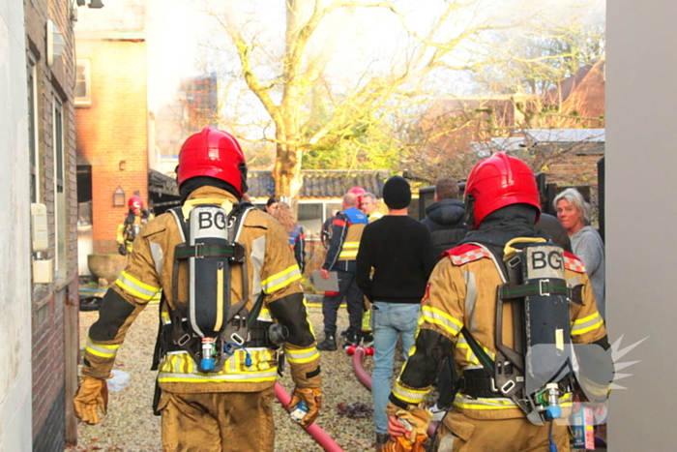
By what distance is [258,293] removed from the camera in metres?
2.92

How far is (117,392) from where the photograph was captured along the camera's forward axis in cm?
623

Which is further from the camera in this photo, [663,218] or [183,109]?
[183,109]

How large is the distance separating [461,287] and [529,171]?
592 millimetres

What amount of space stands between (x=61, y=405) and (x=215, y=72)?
1357cm

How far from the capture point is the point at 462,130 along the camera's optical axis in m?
15.0

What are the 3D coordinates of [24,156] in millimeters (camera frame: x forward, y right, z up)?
(2830, -1296, 288)

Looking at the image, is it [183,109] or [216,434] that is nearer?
[216,434]

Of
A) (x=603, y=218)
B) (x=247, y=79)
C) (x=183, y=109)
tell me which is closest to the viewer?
(x=603, y=218)

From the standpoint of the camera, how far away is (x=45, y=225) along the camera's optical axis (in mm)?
3217

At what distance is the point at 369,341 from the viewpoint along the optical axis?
8094mm

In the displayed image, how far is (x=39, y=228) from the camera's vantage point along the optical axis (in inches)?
124

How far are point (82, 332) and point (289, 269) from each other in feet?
23.1

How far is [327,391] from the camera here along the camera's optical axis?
630 centimetres

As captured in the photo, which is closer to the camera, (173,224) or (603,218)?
(173,224)

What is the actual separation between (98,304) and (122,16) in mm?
9875

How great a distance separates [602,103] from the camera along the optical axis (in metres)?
27.4

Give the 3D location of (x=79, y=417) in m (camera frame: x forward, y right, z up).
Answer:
(2.80, -1.06, -0.78)

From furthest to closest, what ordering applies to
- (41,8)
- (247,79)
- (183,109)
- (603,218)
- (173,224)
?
(183,109) → (247,79) → (603,218) → (41,8) → (173,224)

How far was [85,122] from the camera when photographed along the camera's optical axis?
17812 millimetres

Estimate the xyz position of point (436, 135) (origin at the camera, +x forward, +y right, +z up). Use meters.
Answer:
(14.34, 2.05, 1.90)

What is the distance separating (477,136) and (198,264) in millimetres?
10803

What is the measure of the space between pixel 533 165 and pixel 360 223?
3.41m
